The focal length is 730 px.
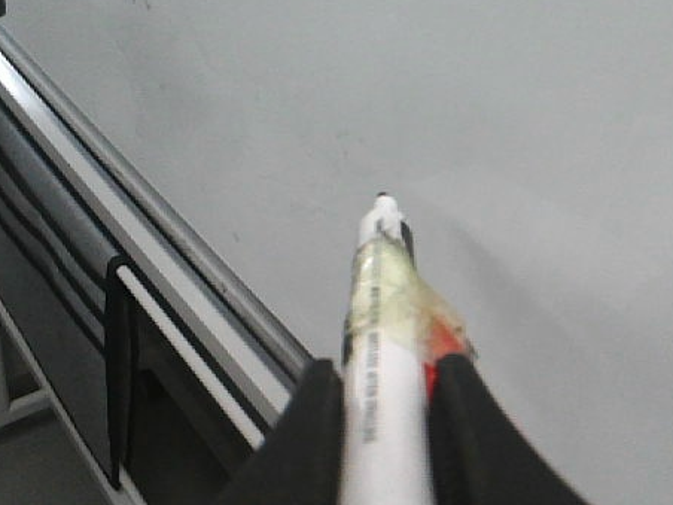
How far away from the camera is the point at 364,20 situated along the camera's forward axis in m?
0.29

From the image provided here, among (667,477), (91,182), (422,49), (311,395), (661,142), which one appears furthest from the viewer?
(91,182)

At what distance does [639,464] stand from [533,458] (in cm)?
18.1

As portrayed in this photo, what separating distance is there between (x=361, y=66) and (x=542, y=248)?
107mm

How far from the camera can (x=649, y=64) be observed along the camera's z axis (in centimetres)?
19.7

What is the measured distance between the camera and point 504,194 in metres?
0.25

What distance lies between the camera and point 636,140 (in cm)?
20.7

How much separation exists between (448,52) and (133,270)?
0.40 metres

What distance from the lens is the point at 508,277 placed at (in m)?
0.26

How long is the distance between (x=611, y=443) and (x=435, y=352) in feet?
0.50

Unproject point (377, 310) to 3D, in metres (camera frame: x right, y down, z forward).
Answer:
(0.007, 0.010, 0.130)

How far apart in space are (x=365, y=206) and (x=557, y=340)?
105mm

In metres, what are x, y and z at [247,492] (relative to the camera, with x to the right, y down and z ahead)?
(-0.009, 0.025, 0.079)

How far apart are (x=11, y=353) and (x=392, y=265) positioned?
1220mm

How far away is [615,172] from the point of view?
215 mm

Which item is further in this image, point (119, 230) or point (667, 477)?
point (119, 230)

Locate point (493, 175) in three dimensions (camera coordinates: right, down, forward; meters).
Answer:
(0.056, -0.027, 0.255)

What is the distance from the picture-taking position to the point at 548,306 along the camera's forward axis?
251mm

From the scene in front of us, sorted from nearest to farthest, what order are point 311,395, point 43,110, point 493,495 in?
point 493,495, point 311,395, point 43,110

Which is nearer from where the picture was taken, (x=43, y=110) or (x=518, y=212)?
(x=518, y=212)

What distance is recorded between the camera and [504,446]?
3.38 inches

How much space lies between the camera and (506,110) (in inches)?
9.51

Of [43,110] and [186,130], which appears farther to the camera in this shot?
[43,110]
